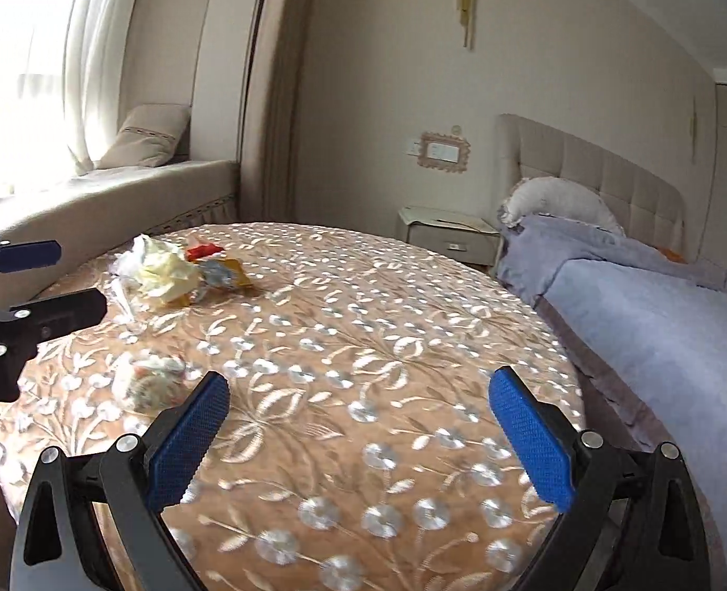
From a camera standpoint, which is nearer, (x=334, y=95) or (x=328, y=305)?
(x=328, y=305)

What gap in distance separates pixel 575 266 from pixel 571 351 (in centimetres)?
29.8

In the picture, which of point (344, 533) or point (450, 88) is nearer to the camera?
point (344, 533)

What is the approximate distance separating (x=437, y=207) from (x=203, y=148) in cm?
122.9

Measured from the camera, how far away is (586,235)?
1199 millimetres

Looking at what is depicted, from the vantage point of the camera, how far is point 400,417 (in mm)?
248

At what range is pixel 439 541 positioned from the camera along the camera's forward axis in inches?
5.80

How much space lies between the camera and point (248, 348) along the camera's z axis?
0.993 feet

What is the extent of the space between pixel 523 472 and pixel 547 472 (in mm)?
171

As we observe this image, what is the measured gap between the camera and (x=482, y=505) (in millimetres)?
171

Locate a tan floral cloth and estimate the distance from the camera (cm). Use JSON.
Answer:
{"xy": [360, 319], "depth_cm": 38.1}

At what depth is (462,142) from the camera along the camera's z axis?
155.1cm

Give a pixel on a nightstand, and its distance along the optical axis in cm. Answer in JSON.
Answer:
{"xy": [446, 237], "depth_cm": 141.3}

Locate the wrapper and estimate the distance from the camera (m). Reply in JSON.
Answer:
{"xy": [150, 378], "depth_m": 0.192}

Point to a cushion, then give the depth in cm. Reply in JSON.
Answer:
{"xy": [150, 136], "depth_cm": 100.9}

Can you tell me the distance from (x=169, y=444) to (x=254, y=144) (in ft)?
4.08

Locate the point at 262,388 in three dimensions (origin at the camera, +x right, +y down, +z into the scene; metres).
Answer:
(-0.085, 0.079, 0.257)

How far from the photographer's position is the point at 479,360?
327 millimetres

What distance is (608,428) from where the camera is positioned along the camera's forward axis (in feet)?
2.12

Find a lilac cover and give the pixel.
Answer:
(675, 319)

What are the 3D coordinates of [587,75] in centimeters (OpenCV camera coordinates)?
(142.1, -136.3, 129.9)

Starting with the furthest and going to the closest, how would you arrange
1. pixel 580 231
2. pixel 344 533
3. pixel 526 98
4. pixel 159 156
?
pixel 526 98, pixel 580 231, pixel 159 156, pixel 344 533
